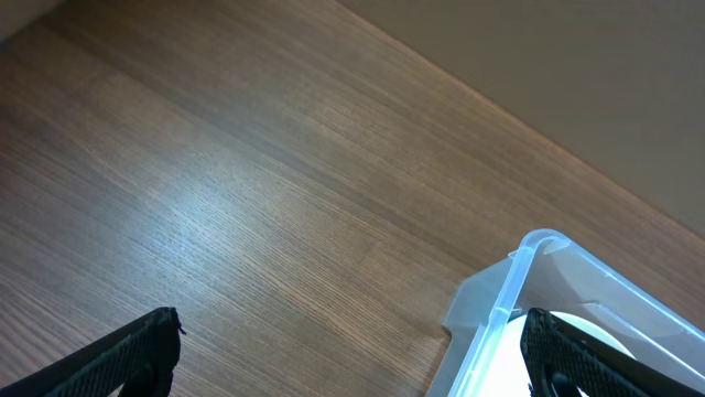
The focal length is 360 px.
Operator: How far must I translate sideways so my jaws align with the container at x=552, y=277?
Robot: 18 centimetres to the right.
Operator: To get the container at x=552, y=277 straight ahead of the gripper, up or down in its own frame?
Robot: Down.
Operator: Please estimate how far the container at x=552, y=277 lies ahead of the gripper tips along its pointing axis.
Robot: Approx. 19 centimetres.
